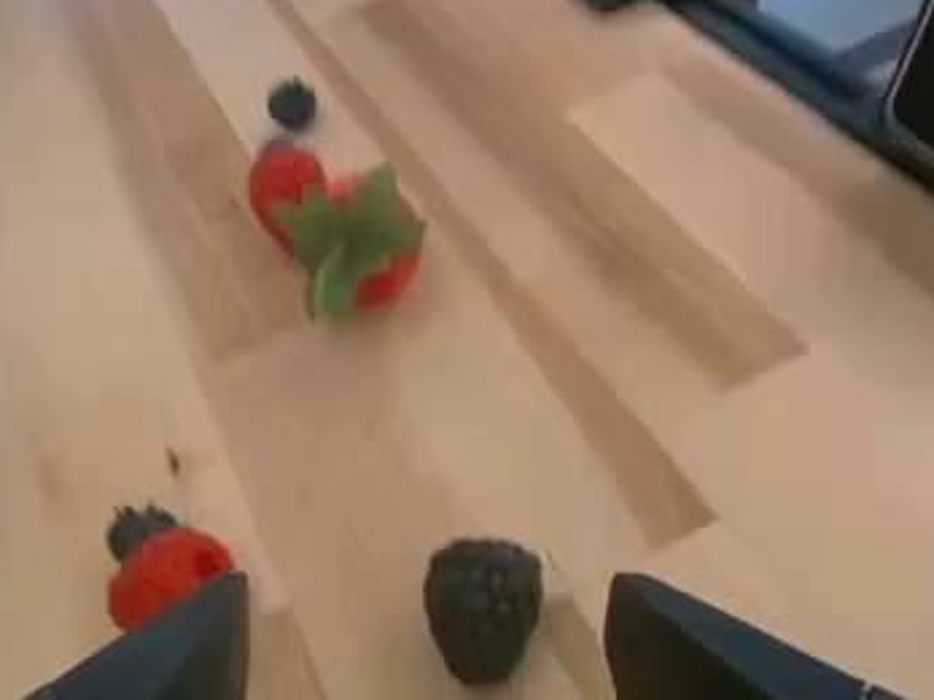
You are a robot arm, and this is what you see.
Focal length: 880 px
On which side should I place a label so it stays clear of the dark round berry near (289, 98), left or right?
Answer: right
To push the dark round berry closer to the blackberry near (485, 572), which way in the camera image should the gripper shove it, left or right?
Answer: right
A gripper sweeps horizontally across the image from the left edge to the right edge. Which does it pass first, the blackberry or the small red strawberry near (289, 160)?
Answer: the small red strawberry
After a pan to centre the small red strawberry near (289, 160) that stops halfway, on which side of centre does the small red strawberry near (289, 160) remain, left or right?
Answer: left
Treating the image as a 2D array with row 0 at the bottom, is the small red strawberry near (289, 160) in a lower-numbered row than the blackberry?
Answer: no
